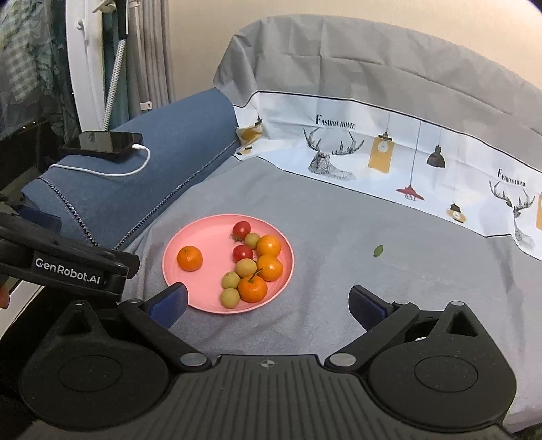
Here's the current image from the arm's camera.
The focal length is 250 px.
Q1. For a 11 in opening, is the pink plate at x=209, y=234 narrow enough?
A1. yes

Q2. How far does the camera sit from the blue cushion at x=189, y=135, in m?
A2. 0.499 m

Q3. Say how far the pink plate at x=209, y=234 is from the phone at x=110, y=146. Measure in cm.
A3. 23.4 cm

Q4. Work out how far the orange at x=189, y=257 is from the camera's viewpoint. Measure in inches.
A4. 14.1 in

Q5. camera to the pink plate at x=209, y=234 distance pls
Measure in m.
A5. 0.431 m

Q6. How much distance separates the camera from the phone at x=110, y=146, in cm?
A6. 34.5 cm

